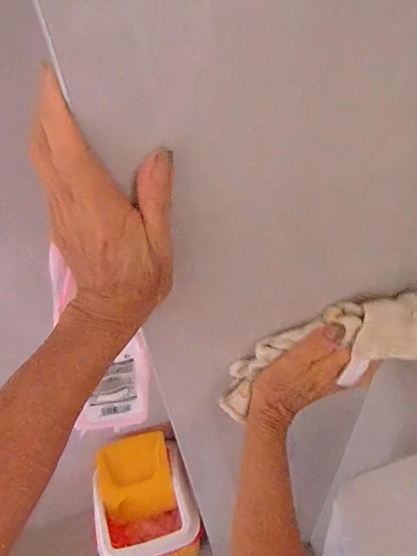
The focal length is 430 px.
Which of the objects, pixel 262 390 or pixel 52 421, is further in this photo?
pixel 262 390

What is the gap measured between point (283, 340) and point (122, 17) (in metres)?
1.221

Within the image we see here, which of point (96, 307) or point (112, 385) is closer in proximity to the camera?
point (96, 307)

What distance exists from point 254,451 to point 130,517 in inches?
26.18

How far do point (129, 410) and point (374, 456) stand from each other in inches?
10.82

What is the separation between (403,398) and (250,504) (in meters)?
0.215

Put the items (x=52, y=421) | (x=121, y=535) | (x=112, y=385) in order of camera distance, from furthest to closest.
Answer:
(x=121, y=535) → (x=112, y=385) → (x=52, y=421)

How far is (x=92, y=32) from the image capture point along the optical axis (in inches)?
45.53

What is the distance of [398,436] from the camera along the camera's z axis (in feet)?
1.497

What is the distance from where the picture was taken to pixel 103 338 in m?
0.262

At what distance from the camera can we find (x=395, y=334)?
1.183 feet

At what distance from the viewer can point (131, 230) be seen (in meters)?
0.236

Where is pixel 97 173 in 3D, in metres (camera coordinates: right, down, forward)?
(-0.057, -0.054, 0.220)

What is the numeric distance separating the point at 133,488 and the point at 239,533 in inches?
24.99

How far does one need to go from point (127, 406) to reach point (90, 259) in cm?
26.9

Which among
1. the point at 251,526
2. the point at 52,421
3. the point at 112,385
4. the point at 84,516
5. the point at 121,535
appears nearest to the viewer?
the point at 52,421

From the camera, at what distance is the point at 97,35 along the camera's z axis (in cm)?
118.5

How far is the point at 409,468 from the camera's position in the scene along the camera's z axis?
1.444 feet

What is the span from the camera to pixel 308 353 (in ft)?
1.218

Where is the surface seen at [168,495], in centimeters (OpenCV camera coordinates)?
(-8.6, 46.9, 91.7)

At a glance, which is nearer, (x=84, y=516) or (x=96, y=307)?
(x=96, y=307)

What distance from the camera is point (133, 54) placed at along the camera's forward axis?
4.132 feet

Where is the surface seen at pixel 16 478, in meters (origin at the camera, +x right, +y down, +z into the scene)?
(-0.109, 0.114, 0.241)
